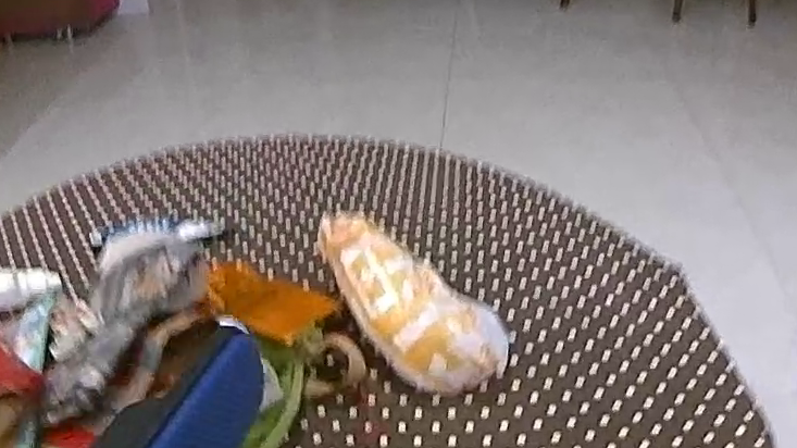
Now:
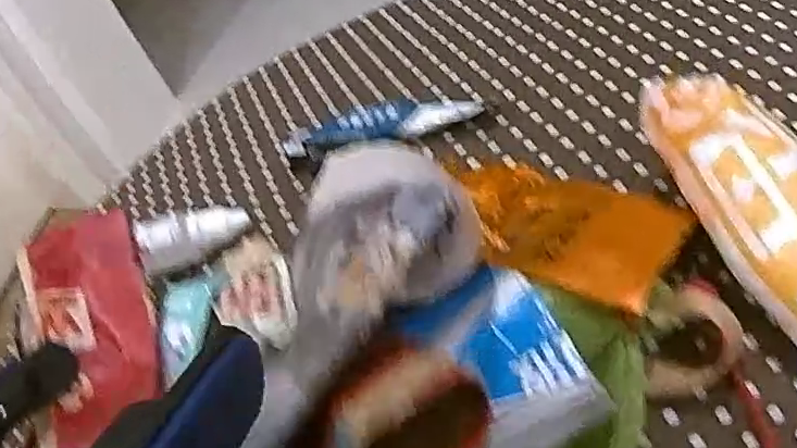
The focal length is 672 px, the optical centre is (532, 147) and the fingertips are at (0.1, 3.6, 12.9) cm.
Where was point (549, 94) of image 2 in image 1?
[279, 230]
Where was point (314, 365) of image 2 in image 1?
[109, 354]
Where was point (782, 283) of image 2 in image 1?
[384, 331]
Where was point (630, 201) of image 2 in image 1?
[308, 293]
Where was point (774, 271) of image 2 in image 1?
[380, 324]
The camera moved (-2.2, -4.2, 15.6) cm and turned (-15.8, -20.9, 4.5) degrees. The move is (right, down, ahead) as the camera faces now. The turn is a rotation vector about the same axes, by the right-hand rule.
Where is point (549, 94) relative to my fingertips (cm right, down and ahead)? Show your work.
Match in image 1: (279, 230)
Lens distortion: too large to triangulate
Depth by eye: about 32.5 cm
Right of the camera = (x - centre x) * depth / focal length = (549 - 532) * 32.5 / 672 = 0.8 cm
Down from the camera = (y - centre y) * depth / focal length = (94 - 147) * 32.5 / 672 = -2.6 cm
Offset = (right, down, depth) - fingertips = (0.8, -2.6, 32.5) - (0.1, 3.6, 12.9) = (0.7, -6.2, 19.6) cm
Between the fingers? no
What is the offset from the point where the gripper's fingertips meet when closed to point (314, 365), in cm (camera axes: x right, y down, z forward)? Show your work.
Match in image 1: (109, 354)
Lens distortion: too large to triangulate
Depth by eye: about 14.2 cm
Right of the camera: about -5.0 cm
Down from the camera: about 5.0 cm
Offset = (right, down, depth) - fingertips = (-5.0, 5.0, 14.2) - (0.1, 3.6, 12.9) = (-5.1, 1.4, 1.3) cm
Between the fingers? no
